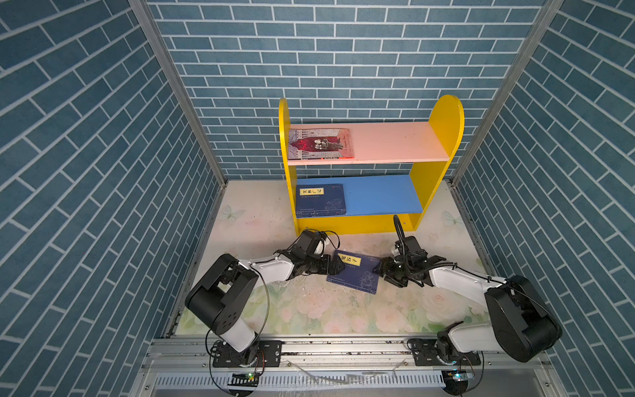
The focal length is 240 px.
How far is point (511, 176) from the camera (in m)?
0.900
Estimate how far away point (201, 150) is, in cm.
110.3
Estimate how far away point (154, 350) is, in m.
0.785
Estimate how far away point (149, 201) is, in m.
0.771
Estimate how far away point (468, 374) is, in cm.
70.5
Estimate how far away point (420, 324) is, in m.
0.814
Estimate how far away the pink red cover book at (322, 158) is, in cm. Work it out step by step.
Edges: (289, 159), (354, 158)
Real size: about 19.5 cm
Size in pixels = sqrt((354 - 289)^2 + (159 - 158)^2) = 65 px
Depth = focal length * real size / size in pixels = 240 * 19.5 / 65 = 72.0 cm
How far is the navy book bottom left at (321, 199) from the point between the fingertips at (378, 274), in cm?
35.3
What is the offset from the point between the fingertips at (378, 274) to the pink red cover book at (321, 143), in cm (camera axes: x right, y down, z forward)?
-20.7, -45.3, -13.8
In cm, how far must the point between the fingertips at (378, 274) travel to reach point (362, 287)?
7.7
